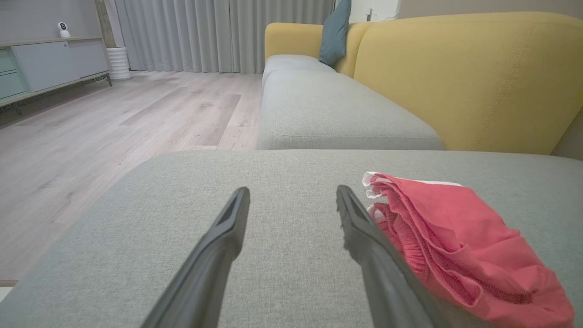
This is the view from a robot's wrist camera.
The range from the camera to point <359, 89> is 1009 millimetres.
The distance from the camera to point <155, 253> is 229 millimetres.
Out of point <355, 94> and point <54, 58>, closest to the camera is point <355, 94>.
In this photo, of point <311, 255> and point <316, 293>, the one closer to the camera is point <316, 293>.
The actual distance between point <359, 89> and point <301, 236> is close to 934 millimetres.
